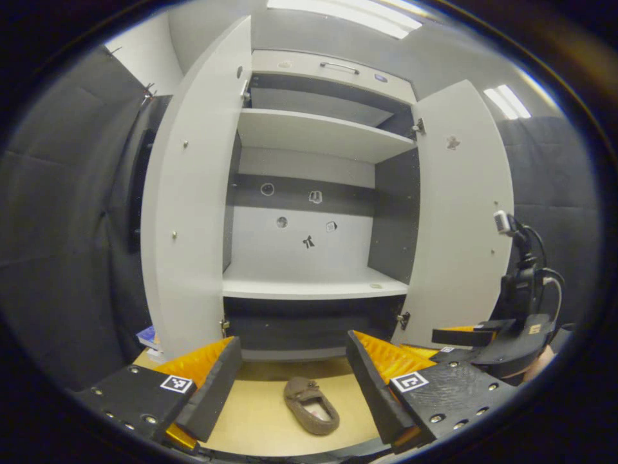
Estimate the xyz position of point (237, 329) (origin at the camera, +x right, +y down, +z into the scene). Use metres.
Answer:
(-0.196, 0.313, 0.493)

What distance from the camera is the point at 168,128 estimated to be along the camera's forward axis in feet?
0.397

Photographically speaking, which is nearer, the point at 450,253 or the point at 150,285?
the point at 150,285

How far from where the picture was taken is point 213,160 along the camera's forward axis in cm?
26.8

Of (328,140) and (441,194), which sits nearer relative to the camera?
(441,194)

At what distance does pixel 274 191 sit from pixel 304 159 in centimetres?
16.8

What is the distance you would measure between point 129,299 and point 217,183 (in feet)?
3.416

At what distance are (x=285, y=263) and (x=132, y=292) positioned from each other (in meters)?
0.898

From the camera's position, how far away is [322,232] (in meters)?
0.698

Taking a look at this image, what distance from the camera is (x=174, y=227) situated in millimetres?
161

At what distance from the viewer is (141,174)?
0.798 m

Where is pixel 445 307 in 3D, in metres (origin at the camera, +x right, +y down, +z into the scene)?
(0.305, 0.184, 0.349)

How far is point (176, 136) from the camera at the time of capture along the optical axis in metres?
0.136

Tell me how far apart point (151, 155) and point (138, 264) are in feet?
3.443

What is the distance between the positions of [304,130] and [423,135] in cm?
35.3

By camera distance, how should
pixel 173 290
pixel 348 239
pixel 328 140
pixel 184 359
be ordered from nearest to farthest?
pixel 184 359, pixel 173 290, pixel 328 140, pixel 348 239

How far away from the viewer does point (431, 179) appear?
1.497ft

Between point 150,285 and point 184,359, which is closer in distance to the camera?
point 184,359

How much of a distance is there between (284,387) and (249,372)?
0.375ft

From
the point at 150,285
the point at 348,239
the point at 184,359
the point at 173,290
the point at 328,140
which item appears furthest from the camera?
the point at 348,239

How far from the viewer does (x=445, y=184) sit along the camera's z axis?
40.9 cm

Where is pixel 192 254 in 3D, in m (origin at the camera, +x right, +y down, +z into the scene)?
(-0.138, 0.030, 0.214)

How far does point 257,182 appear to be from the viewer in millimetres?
629
